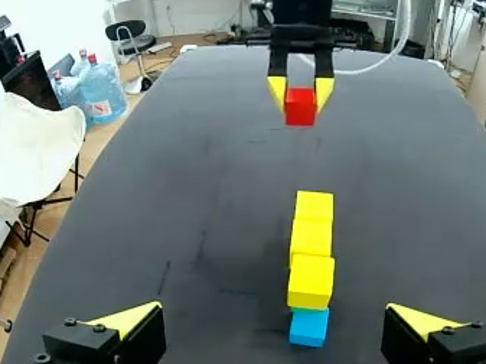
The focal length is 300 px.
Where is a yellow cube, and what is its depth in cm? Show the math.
Location: (310, 283)
Edges: (308, 308), (314, 256)
Span in pixels = sqrt((314 - 308)^2 + (308 - 256)^2) = 52 px
True span: about 3.9 cm
Distance from the camera = focal length * true span / span in pixels = 300 * 3.9 / 52 = 22.5 cm
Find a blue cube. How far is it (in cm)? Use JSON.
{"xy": [310, 324], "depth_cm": 23.9}
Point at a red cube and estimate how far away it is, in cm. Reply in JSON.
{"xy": [302, 97], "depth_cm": 30.6}
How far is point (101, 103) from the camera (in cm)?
175.0
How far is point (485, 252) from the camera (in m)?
0.308
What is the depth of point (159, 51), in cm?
274.9
